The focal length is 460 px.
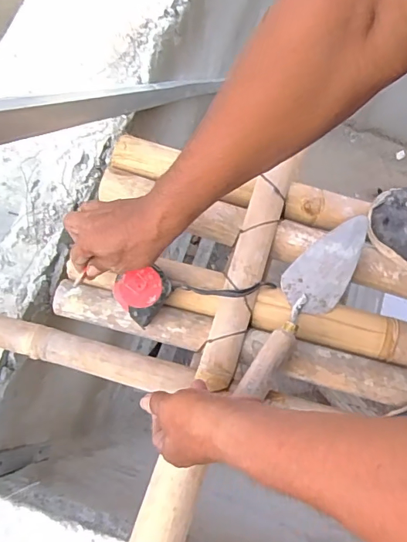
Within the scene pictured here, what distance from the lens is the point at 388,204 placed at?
0.60m

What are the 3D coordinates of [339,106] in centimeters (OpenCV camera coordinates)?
(10.1, -12.2, 34.1)

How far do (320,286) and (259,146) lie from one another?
26.2 centimetres

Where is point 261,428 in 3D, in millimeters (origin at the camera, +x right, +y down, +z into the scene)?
(42, 114, 335)

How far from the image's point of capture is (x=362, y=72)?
1.045 ft

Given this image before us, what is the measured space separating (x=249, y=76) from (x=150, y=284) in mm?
292

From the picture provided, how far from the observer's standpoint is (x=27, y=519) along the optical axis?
1.984 ft

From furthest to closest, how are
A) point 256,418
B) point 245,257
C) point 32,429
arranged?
point 32,429
point 245,257
point 256,418

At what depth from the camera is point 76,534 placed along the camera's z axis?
1.985ft

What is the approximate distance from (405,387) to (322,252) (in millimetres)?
194

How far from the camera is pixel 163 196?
1.395ft

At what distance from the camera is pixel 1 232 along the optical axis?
1.35 metres

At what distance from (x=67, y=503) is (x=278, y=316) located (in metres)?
0.40

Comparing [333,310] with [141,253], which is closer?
[141,253]

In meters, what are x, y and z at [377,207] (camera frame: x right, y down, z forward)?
(0.226, -0.083, 0.597)

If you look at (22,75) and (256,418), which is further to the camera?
(22,75)

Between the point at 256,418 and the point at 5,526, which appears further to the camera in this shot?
the point at 5,526

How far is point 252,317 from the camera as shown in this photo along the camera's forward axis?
593 millimetres

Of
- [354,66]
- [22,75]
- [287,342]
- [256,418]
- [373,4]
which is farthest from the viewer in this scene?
[22,75]

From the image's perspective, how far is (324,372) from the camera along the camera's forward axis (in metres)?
0.57

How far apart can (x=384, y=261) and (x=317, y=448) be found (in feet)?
1.22

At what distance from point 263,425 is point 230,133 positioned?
22.5 cm

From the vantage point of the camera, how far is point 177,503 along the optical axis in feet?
1.84
